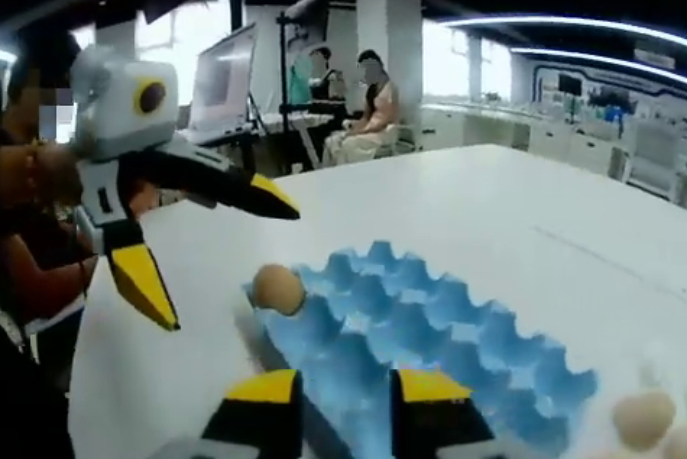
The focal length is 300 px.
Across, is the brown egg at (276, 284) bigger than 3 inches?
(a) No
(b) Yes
a

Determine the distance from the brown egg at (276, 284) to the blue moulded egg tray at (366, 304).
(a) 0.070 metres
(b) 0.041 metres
a

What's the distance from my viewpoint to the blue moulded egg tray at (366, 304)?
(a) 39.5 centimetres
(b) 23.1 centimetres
b

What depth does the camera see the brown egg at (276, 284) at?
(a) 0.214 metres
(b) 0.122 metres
a

